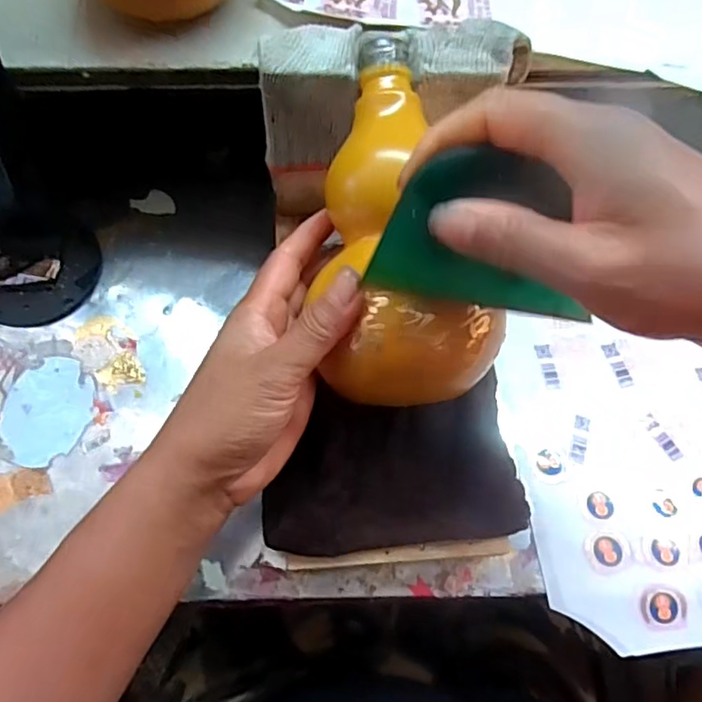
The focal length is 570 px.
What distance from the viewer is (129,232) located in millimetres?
415

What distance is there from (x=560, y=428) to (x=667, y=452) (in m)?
0.071

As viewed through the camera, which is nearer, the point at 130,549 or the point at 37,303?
the point at 130,549

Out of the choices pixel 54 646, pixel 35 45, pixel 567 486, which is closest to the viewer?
pixel 54 646

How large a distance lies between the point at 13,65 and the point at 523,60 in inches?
10.62

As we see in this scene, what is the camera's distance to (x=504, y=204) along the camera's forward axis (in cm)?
20.1

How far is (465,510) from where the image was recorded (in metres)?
0.310

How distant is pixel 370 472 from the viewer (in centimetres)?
31.7

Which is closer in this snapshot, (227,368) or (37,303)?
(227,368)

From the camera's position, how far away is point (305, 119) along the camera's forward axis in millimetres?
306

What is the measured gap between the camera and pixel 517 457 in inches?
14.26

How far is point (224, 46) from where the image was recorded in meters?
0.309

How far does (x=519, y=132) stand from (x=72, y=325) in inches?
12.32

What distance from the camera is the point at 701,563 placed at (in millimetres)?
340

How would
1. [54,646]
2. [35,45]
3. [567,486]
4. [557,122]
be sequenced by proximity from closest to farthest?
[557,122] < [54,646] < [35,45] < [567,486]

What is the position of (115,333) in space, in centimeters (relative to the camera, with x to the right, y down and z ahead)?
(-16.0, -1.2, 38.5)

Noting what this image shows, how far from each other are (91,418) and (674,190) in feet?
1.105

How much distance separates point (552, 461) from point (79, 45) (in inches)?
14.47

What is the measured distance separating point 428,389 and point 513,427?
4.81 inches

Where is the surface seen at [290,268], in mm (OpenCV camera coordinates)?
(-31, -42, 292)

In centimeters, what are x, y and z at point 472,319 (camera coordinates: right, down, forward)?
(5.5, -1.4, 25.8)

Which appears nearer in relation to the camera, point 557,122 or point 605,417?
point 557,122

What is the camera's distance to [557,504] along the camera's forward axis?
13.84 inches
